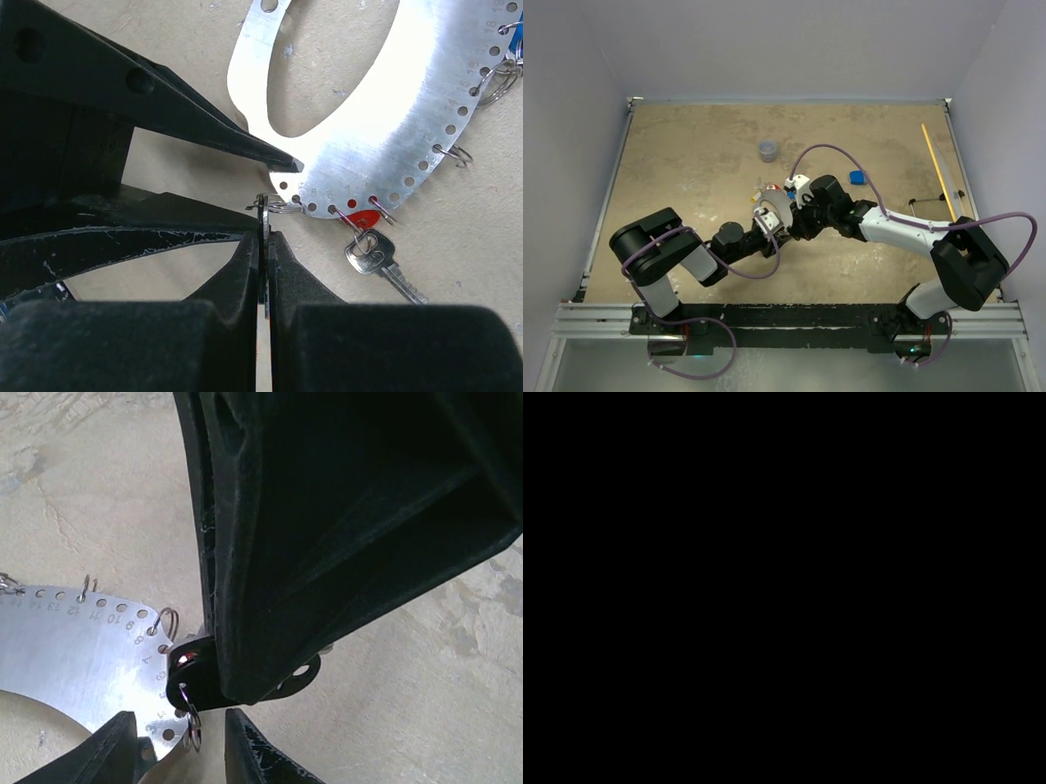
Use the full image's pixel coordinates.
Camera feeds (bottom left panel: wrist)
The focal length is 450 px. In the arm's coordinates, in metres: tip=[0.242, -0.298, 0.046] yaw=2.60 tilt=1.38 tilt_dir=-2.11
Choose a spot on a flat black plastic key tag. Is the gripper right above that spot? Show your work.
Flat black plastic key tag: at (185, 680)
Going straight down, the gripper lands at: (180, 719)
Error right in the image ≈ 0.003 m
Error up in the image ≈ -0.002 m
Image right, in the arm's axes = (cos(yaw), sin(yaw)) = (cos(2.60), sin(2.60)) = (-0.857, 0.516)
Image up, in the arm's axes = (-sin(yaw), cos(yaw)) = (-0.516, -0.857)
Move = error right × image right + error up × image up = 0.003 × (-0.857, 0.516) + (-0.002) × (-0.516, -0.857) = (-0.002, 0.003) m
Goal = tip + move = (0.242, -0.298) + (-0.002, 0.003) = (0.240, -0.295) m
Length of the move = √((-0.002)² + 0.003²) = 0.004 m
Lined up (within 0.02 m)? 0.004 < 0.02, so yes
